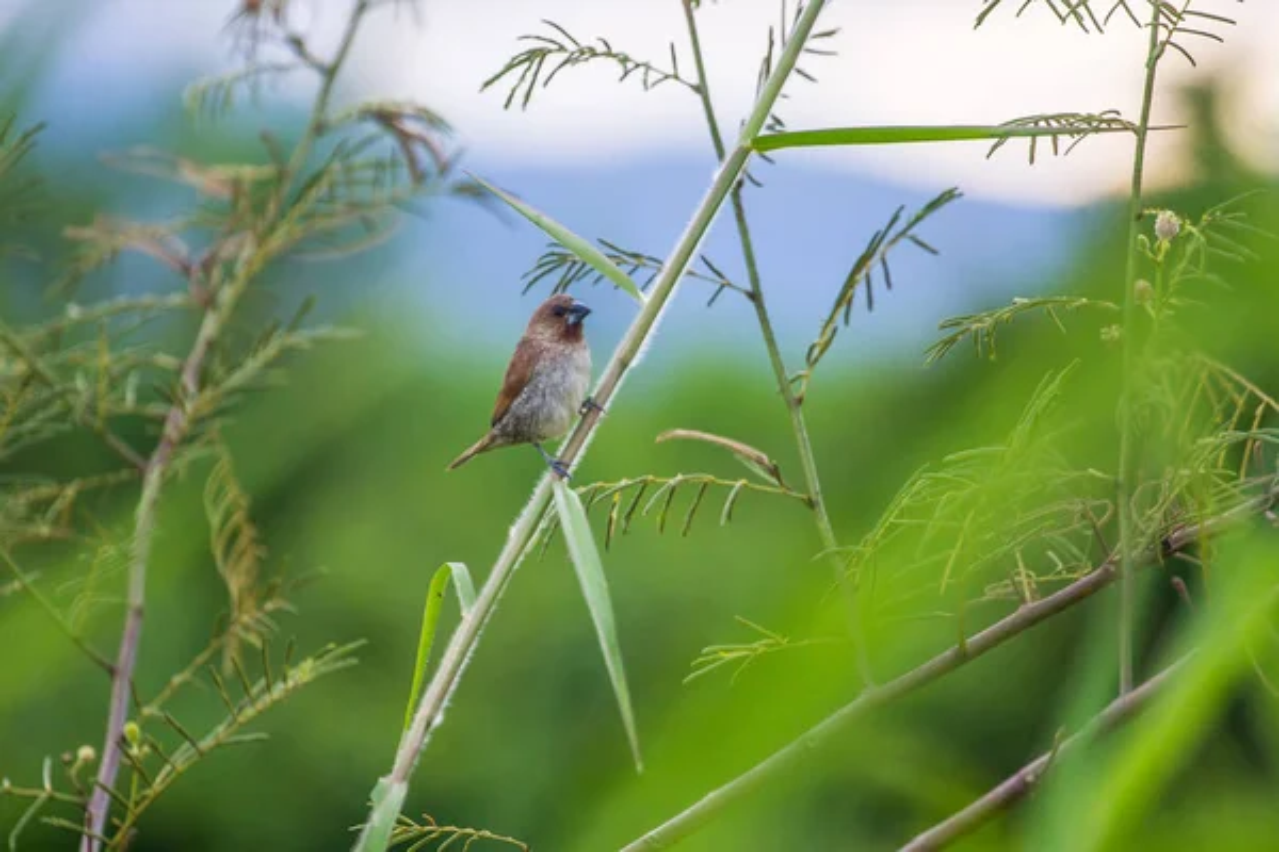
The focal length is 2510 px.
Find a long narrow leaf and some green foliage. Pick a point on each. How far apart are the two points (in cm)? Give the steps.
Long narrow leaf: at (909, 133), depth ≈ 126.6 cm
Green foliage: at (597, 601), depth ≈ 124.2 cm
Gap in the image plane ≈ 28.2 cm
Depth gap = 126.6 - 124.2 = 2.4 cm
Straight-line distance = √(gap in the image plane² + depth gap²) = √(28.2² + 2.4²) = 28.3 cm
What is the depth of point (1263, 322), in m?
1.291
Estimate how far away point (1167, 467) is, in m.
1.327
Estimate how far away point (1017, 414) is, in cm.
127.2
